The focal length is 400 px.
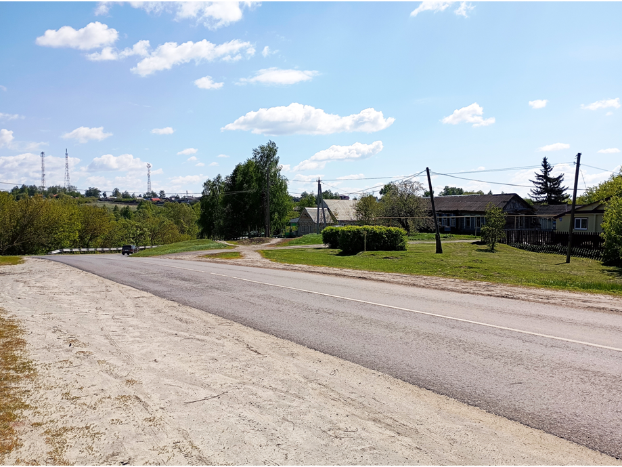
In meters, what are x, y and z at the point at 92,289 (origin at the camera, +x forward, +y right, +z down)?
(15.37, -8.38, 2.16)

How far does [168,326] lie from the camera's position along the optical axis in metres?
9.50

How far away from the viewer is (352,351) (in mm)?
7412

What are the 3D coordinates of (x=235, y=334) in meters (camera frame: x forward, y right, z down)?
(8.70, -1.64, 2.19)

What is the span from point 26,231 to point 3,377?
69415 millimetres

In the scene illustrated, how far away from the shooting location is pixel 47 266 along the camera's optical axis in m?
27.6

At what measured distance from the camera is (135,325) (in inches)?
378

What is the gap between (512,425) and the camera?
463 cm

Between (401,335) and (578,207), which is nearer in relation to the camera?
(401,335)

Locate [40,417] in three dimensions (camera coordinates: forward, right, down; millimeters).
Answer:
(4831, -3262, 2211)

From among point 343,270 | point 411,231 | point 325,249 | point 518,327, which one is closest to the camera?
point 518,327

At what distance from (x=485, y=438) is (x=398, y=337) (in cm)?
384

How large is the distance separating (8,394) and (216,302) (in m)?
7.13

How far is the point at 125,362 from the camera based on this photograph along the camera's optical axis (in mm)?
6882

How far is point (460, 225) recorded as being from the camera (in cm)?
6347

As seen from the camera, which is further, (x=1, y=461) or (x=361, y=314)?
(x=361, y=314)

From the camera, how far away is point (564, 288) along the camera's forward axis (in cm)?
1373

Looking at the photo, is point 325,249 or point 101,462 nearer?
point 101,462

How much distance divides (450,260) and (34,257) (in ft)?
131

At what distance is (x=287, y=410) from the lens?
16.6ft

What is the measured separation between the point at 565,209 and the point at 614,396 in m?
59.0

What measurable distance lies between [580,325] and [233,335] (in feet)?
24.7

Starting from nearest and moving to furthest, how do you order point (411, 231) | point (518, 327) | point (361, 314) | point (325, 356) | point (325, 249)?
1. point (325, 356)
2. point (518, 327)
3. point (361, 314)
4. point (325, 249)
5. point (411, 231)
